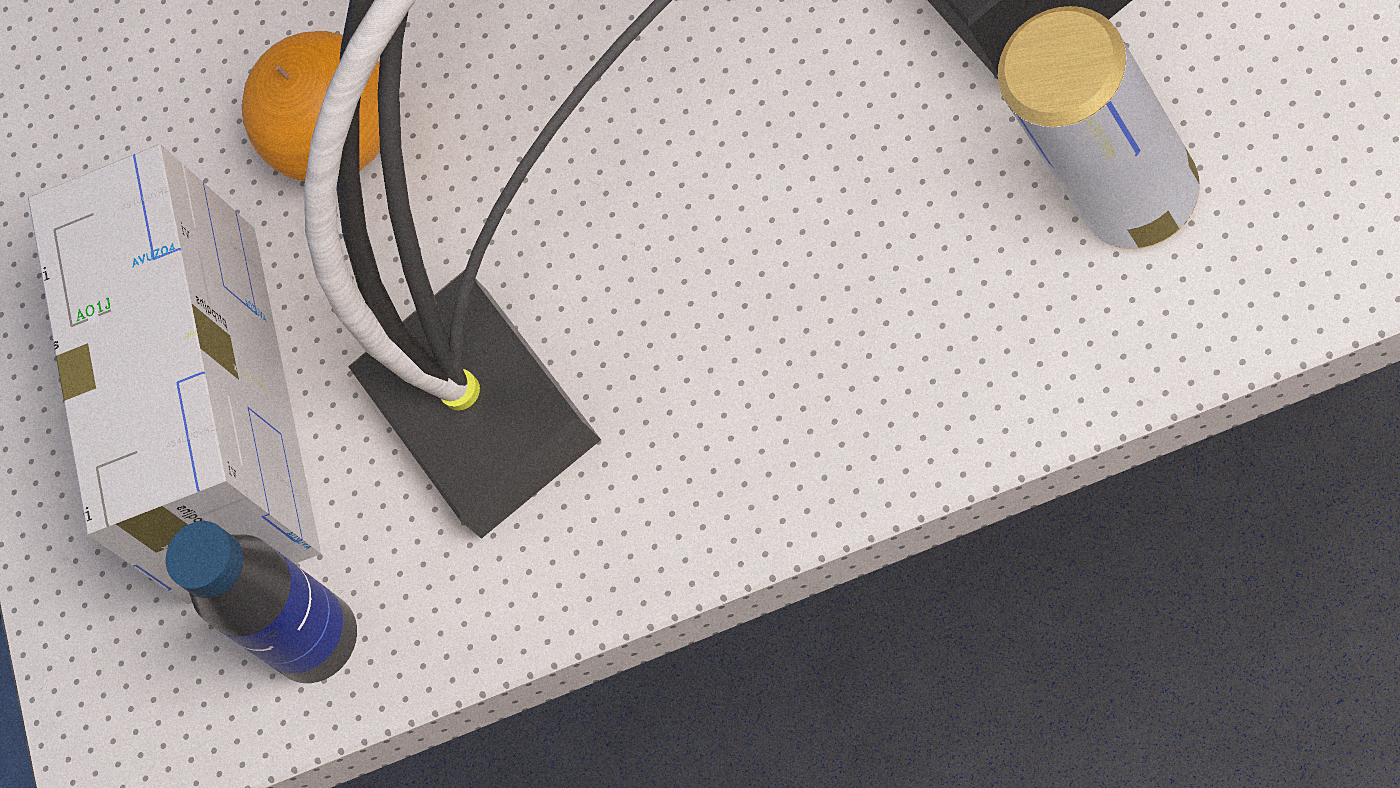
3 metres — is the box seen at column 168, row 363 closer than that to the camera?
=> yes
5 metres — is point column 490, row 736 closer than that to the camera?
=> yes
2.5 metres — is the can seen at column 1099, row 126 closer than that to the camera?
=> yes
